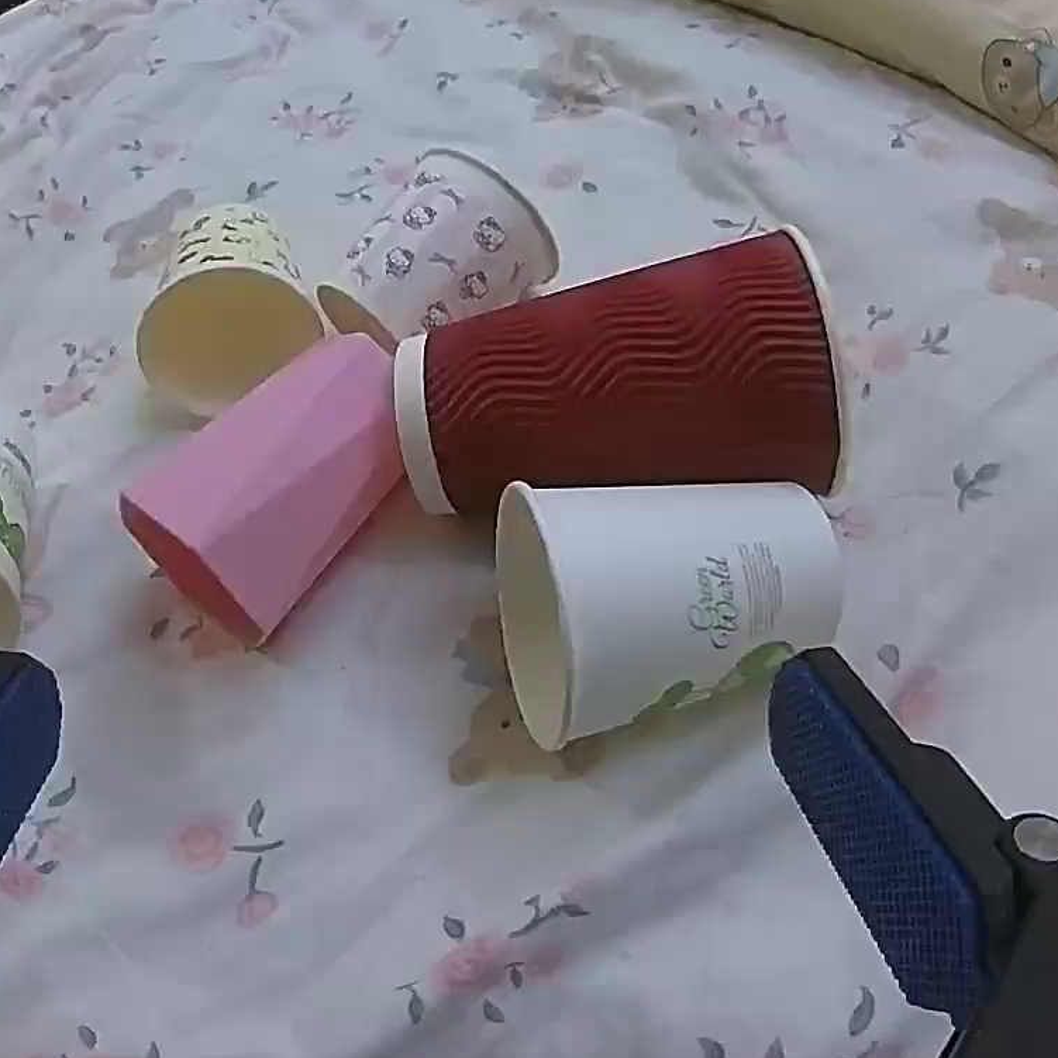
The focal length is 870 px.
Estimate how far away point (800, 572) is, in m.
0.203
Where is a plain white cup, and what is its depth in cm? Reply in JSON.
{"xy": [661, 603], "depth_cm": 19.3}
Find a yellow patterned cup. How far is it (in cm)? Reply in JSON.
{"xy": [224, 321], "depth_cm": 31.5}
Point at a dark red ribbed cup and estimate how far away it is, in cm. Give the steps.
Position in the image: (626, 378)
Opposite edges: (393, 404), (833, 357)
Apparent size = sqrt((833 - 393)^2 + (404 - 357)^2) = 443 px
Real size ≈ 12.8 cm
Distance from the camera = focal length * real size / apparent size = 870 * 12.8 / 443 = 25.1 cm
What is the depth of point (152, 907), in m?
0.215
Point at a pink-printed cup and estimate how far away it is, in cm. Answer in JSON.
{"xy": [450, 244], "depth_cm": 30.4}
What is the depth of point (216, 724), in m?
0.259
